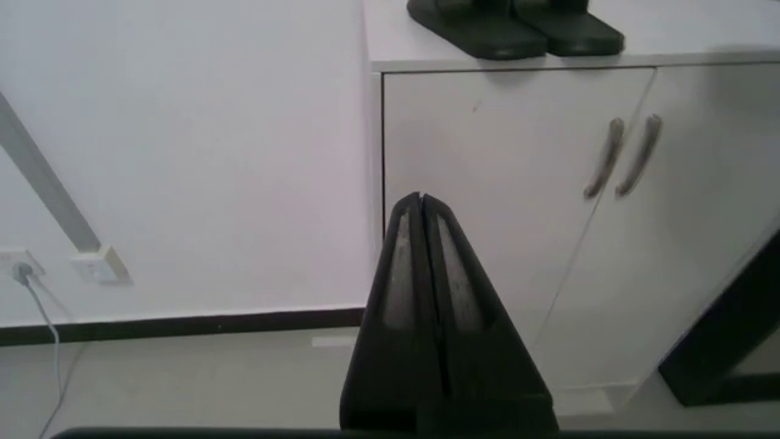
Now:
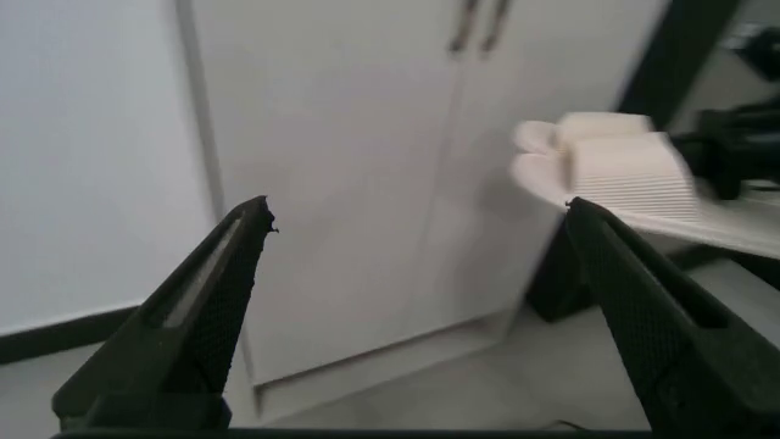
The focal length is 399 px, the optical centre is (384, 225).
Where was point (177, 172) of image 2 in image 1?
[357, 225]
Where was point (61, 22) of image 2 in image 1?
[308, 130]
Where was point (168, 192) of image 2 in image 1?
[348, 237]
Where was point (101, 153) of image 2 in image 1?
[312, 208]
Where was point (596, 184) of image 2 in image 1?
hidden
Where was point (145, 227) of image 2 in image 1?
[328, 258]
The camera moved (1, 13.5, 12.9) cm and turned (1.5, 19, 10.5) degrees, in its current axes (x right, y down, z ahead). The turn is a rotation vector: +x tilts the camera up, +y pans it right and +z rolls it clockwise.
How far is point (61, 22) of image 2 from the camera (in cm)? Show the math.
Same point in image 1: (308, 130)
Lens distortion: small
With the camera's turn undone = (308, 130) rotated by (-1.5, -19, -10.5) degrees = (139, 159)
Parallax in y = 159 - 22 = 137 px
Pixels from centre = 159 - 225 = -66 px
Depth = (focal length · move down - pixels from centre · move ahead) / parallax = (399 · 13.5 - (-66) · 12.9) / 137 = (5386.5 - (-851.4)) / 137 = 6237.9 / 137 = 45.5 cm
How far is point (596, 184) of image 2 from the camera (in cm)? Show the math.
Same point in image 1: hidden, so can't triangulate
Estimated depth ≈ 27.4 cm
